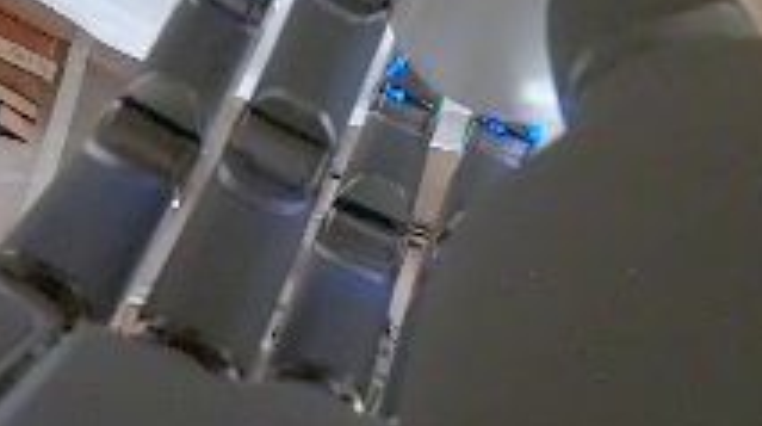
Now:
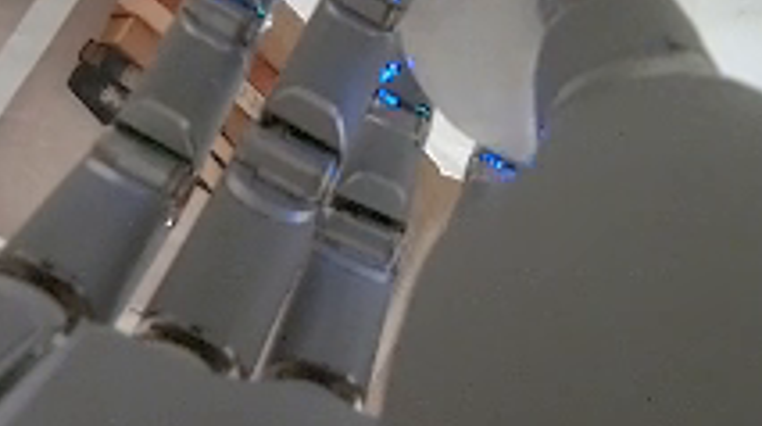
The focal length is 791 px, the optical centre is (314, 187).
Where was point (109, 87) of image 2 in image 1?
out of view
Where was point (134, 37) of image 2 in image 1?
out of view
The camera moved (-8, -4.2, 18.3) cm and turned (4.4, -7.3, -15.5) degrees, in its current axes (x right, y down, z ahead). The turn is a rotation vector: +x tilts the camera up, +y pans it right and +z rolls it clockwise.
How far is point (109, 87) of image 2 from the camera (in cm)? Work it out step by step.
Same point in image 1: out of view, so can't triangulate
Estimated depth ≈ 46.1 cm
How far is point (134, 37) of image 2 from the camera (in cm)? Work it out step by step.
Same point in image 1: out of view, so can't triangulate
Estimated depth ≈ 46.3 cm
